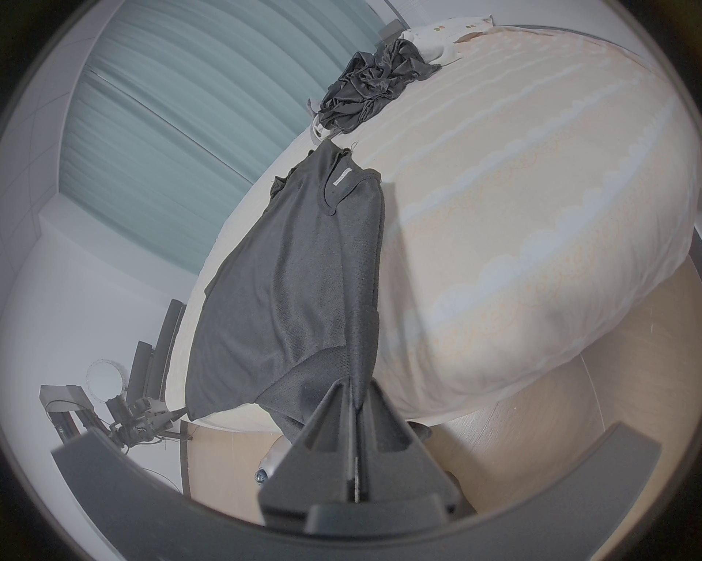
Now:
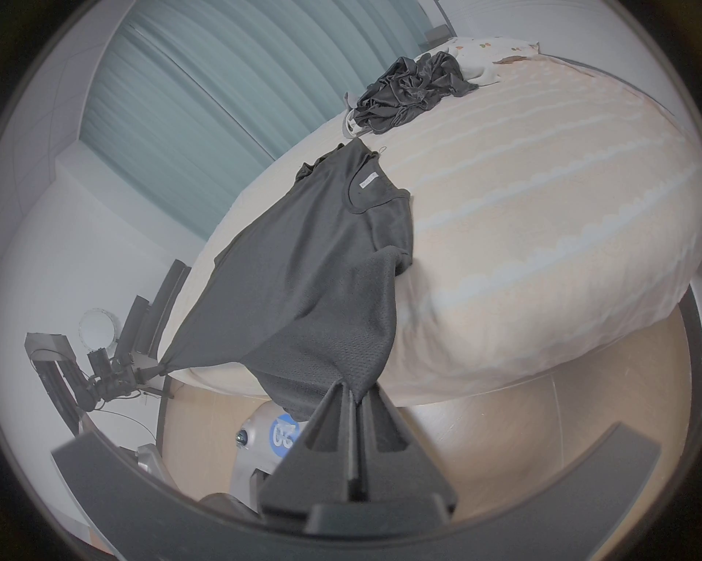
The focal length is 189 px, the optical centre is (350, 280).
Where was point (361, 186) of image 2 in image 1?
[334, 185]
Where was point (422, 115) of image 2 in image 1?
[389, 104]
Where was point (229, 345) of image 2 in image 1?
[222, 387]
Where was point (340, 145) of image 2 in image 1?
[310, 151]
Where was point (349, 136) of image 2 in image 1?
[318, 142]
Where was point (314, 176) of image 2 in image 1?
[288, 188]
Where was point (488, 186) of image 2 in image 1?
[481, 152]
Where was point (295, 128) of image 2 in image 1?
[268, 149]
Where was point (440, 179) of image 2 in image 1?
[423, 157]
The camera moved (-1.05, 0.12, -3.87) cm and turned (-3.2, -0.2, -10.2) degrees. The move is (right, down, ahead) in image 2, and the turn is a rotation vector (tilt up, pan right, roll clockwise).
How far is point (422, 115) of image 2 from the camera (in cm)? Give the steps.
Same point in image 1: (389, 104)
Lens distortion: too large to triangulate
Estimated depth ≈ 32.8 cm
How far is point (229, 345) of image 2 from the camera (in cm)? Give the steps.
Same point in image 1: (222, 387)
Lens distortion: too large to triangulate
Estimated depth ≈ 25.9 cm
